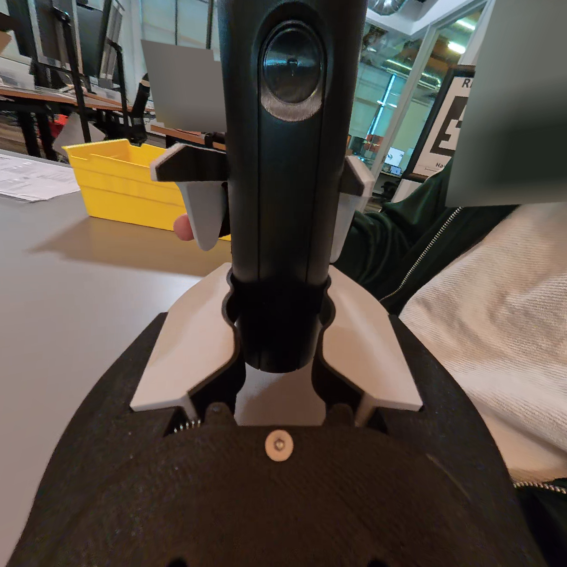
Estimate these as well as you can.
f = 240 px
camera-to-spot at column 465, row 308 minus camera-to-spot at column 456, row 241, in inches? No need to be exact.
-2
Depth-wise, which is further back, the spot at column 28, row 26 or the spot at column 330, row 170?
spot at column 28, row 26
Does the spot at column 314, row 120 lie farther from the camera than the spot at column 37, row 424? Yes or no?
No
